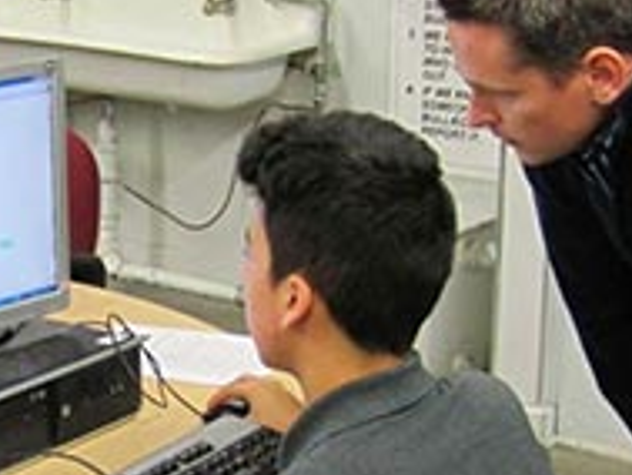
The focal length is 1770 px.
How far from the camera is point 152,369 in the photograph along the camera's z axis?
2476 mm

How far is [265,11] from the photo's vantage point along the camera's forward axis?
186 inches

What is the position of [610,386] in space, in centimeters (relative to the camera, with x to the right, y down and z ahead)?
(36, 19, 228)

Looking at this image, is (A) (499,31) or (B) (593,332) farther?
(B) (593,332)

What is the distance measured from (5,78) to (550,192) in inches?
26.7

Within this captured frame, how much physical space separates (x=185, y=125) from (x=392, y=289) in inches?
138

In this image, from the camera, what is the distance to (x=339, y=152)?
1579 millimetres

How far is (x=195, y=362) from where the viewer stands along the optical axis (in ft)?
8.27

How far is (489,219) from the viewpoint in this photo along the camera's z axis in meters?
4.19

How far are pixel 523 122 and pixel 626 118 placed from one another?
10 cm

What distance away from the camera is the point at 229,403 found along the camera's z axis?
2.25 m

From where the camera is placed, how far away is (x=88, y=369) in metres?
2.21

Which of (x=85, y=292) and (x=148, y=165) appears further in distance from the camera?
(x=148, y=165)

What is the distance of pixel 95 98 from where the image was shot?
201 inches

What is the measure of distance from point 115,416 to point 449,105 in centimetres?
212

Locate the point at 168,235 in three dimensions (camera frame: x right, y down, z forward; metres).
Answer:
(-0.43, -0.01, 5.20)

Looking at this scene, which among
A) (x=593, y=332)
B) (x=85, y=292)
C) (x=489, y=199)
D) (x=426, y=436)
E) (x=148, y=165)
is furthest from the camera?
(x=148, y=165)

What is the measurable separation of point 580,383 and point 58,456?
2.11m

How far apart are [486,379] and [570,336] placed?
244cm

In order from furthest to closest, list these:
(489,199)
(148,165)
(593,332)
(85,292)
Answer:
(148,165) → (489,199) → (85,292) → (593,332)

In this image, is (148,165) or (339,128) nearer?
(339,128)

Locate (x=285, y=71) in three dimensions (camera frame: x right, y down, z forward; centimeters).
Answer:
(-8, -44, 472)

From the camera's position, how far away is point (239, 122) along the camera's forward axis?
4.94 m
